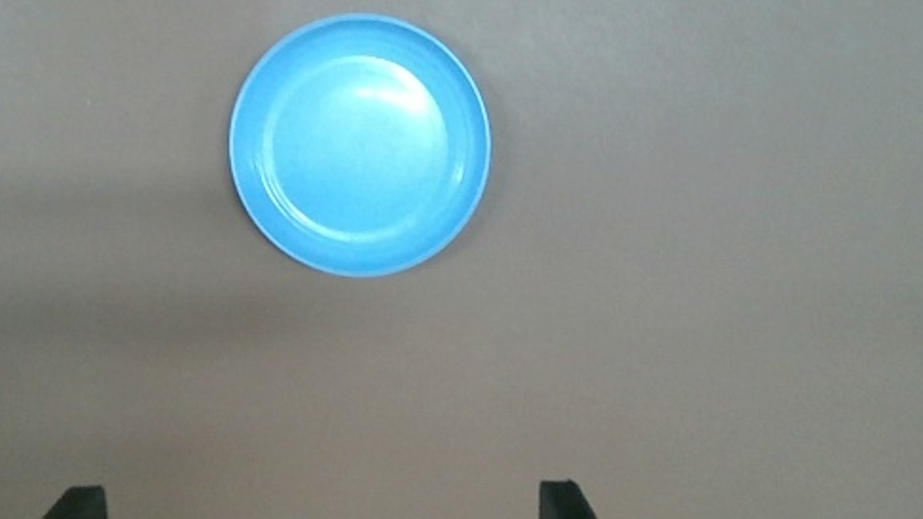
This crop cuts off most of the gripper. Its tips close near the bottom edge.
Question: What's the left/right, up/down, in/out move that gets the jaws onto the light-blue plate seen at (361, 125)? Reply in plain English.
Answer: The move that takes the tool tip to the light-blue plate seen at (361, 125), in its own frame, is 0.6 cm right, 9.1 cm up and 42.2 cm forward.

